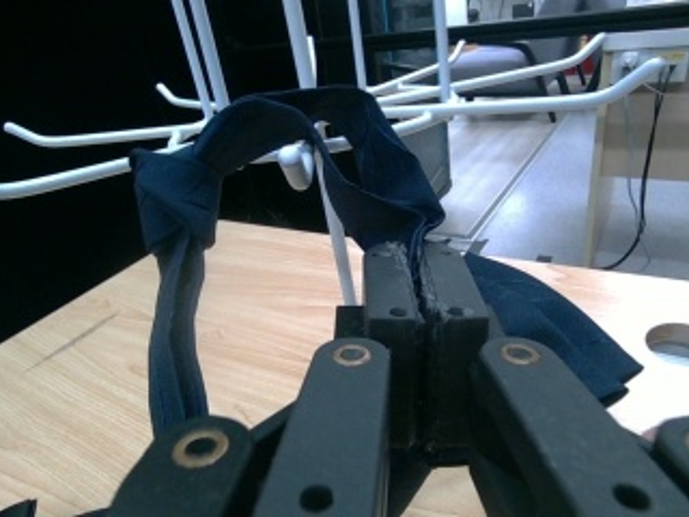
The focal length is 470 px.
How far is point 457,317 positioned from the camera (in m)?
0.076

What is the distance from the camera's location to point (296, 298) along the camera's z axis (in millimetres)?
441

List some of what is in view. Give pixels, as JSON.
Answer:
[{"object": "rack hook", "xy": [298, 162]}]

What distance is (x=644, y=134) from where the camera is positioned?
1.195 meters

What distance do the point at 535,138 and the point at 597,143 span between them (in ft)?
4.905

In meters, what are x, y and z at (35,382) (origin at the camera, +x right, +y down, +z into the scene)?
(-0.254, 0.102, 0.398)

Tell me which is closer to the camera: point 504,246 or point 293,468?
point 293,468

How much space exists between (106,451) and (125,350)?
4.46 inches

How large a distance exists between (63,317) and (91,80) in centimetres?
84.9

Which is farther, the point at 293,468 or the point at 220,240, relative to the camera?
the point at 220,240

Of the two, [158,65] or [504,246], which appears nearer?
[158,65]

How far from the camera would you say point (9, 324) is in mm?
1049

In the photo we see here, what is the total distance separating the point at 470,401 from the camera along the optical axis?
78 millimetres

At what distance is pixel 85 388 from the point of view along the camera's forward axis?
1.244 ft

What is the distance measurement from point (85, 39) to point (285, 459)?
1.307 m

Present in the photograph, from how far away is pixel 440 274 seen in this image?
9.1cm

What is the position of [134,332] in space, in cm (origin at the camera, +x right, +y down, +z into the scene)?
(-19.1, 6.8, 43.8)

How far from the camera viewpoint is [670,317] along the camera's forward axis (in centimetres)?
33.3
